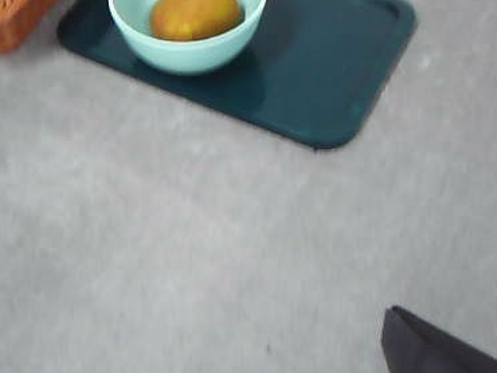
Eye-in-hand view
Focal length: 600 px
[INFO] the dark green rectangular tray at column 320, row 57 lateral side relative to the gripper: right
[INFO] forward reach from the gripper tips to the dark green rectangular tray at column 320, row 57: 37.9 cm
